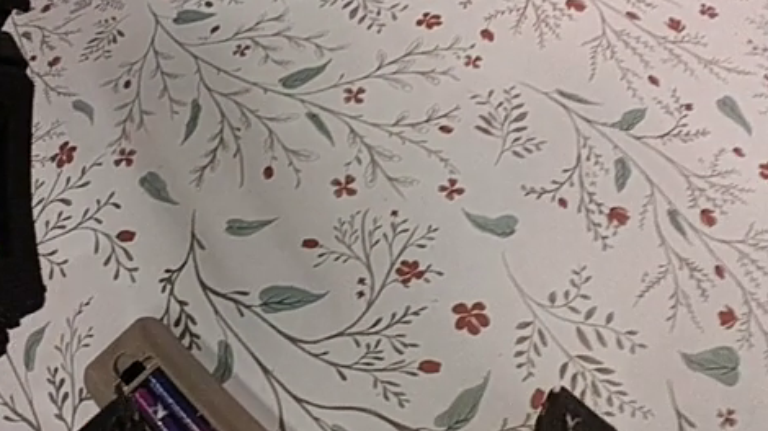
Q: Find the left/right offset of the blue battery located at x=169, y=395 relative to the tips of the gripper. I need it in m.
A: left 0.068 metres
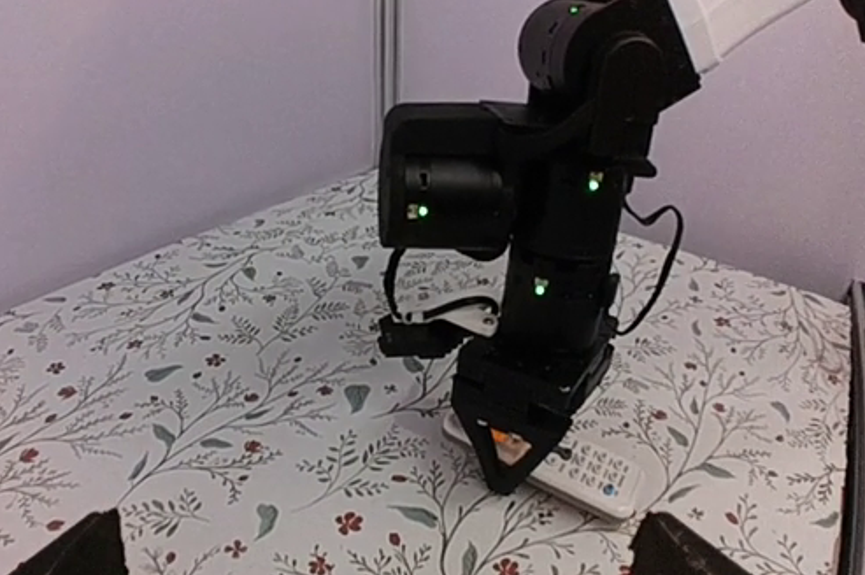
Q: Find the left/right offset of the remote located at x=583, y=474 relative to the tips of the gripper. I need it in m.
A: right 0.124 metres
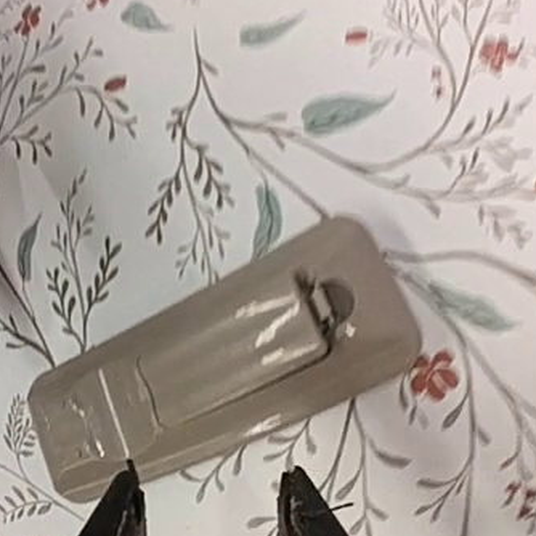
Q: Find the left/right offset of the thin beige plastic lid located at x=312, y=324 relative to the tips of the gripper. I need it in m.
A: right 0.028 metres
